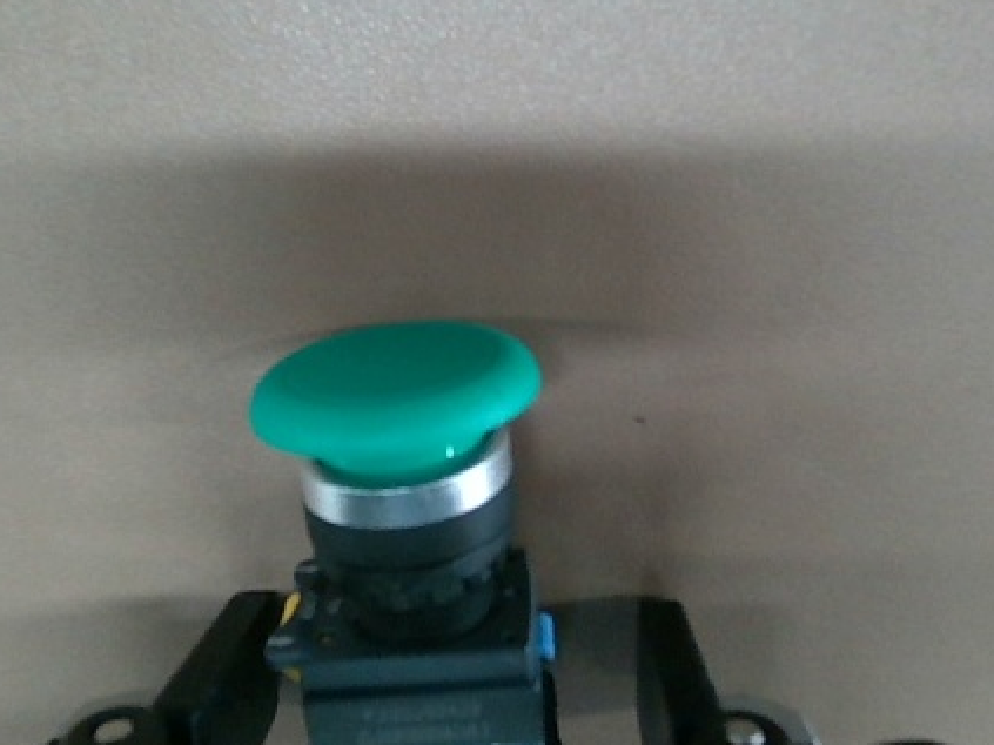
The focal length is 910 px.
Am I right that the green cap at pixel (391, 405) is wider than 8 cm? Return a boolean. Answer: False
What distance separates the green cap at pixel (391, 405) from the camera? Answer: About 4.4 in.
